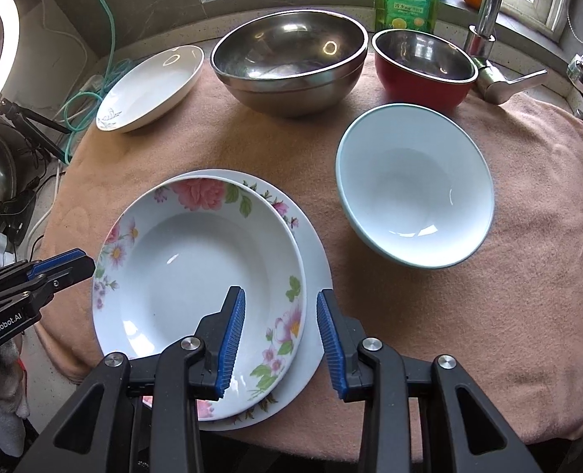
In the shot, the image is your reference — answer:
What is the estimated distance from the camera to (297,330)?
0.451 feet

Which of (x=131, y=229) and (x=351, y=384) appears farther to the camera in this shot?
(x=131, y=229)

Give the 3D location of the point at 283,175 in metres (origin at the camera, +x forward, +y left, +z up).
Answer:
(0.211, 0.006, 0.051)

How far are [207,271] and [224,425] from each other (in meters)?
0.117

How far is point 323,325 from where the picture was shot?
10.2 centimetres

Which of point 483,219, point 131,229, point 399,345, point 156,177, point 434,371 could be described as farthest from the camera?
point 156,177

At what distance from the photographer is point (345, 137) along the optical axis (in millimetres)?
144

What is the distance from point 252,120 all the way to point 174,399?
0.798ft

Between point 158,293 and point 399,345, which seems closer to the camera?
point 399,345

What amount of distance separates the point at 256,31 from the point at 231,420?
0.349 m

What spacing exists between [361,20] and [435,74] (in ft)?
0.681

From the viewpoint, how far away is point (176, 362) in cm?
6.6

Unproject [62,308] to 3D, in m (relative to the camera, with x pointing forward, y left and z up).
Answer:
(0.210, 0.274, -0.090)

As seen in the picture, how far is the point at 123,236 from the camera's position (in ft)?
0.596

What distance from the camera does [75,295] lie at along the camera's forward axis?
212 mm

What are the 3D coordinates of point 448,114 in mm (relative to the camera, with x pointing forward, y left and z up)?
(208, -164, 124)

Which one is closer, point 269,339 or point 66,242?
point 269,339

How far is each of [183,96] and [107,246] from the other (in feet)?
0.632

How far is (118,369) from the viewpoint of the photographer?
59mm

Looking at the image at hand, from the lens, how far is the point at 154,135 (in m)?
0.256

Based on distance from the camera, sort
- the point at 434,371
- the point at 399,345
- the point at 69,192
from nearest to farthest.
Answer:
the point at 434,371 < the point at 399,345 < the point at 69,192

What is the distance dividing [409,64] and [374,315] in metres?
0.257

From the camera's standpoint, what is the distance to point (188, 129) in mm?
248
